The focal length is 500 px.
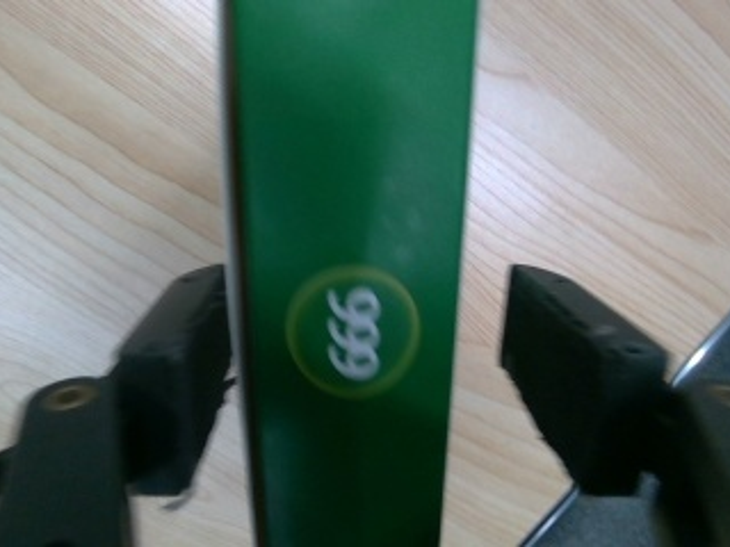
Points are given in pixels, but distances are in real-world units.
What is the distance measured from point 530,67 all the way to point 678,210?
0.307ft

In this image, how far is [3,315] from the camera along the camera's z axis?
18.8cm

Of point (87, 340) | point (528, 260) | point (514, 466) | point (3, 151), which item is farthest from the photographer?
point (514, 466)

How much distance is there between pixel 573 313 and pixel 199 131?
0.151 metres

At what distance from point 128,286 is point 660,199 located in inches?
8.93

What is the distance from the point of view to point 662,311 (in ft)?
0.780

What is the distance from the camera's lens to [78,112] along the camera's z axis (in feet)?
0.569

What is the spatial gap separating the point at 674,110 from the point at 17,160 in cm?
26.0

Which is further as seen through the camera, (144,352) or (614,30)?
(614,30)

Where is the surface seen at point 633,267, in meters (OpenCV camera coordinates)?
(0.119, -0.003, 0.229)

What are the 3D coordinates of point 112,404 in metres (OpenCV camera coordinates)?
(-0.033, 0.017, 0.063)

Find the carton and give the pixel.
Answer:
(354, 226)

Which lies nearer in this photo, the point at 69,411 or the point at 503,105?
the point at 69,411

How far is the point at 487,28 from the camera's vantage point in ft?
0.625

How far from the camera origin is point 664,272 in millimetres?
232

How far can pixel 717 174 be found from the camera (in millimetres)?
223

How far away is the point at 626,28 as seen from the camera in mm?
200

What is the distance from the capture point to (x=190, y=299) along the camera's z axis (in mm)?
81
